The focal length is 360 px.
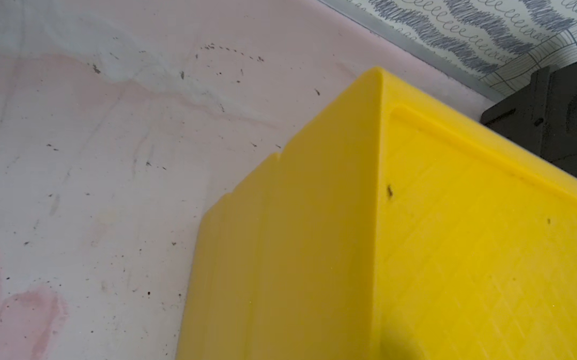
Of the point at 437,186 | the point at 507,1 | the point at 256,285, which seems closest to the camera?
the point at 437,186

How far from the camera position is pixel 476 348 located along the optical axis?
0.09m

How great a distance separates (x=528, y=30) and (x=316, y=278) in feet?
1.54

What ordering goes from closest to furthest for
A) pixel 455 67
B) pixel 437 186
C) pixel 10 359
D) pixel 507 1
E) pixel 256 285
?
1. pixel 437 186
2. pixel 256 285
3. pixel 10 359
4. pixel 507 1
5. pixel 455 67

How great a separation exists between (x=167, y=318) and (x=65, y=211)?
0.299 feet

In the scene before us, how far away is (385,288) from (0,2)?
0.32 metres

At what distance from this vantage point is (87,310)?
256mm

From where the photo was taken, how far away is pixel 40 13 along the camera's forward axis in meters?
0.30

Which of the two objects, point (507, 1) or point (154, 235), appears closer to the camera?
point (154, 235)

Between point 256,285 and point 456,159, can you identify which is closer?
point 456,159

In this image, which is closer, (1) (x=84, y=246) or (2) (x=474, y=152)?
(2) (x=474, y=152)

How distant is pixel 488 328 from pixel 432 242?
0.03 metres

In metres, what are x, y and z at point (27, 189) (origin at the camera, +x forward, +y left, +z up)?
(0.265, 0.157, -0.008)

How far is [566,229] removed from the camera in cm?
12.0

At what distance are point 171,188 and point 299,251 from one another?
0.661ft

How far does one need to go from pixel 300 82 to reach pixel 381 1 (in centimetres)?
15.0

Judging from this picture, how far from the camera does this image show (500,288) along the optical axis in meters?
0.10

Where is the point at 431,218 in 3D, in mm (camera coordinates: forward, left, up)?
(98, -42, -10)

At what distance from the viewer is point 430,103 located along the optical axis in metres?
0.10

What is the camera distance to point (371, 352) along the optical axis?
0.07 m

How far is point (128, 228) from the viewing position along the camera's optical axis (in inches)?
10.93

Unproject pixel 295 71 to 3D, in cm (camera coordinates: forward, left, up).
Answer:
(37.0, -1.2, 9.8)

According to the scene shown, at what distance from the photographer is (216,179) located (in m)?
0.31
